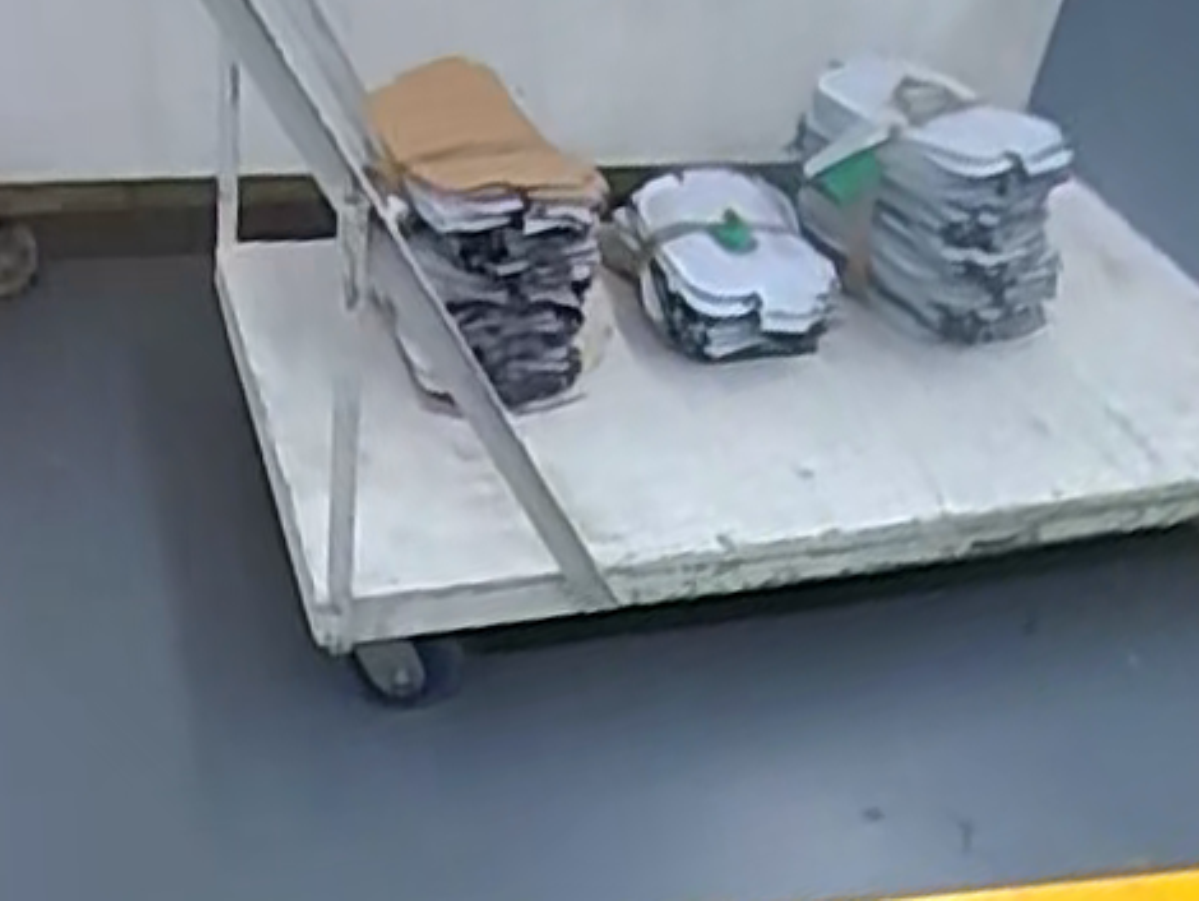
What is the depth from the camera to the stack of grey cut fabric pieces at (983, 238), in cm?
177.4
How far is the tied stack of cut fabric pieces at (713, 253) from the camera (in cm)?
183.0
